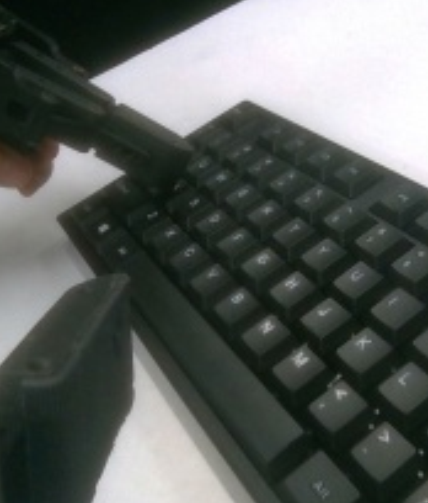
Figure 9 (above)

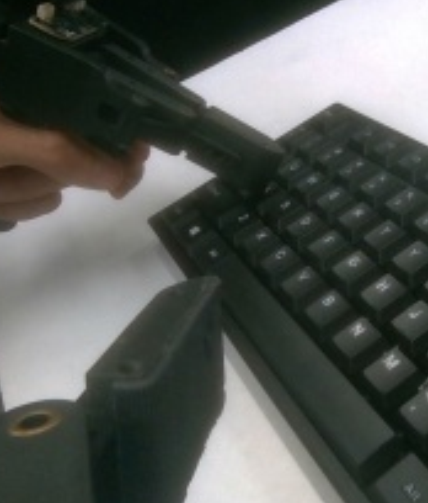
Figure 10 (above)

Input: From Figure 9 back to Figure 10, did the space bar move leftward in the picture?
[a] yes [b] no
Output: b
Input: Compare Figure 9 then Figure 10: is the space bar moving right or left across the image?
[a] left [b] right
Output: b
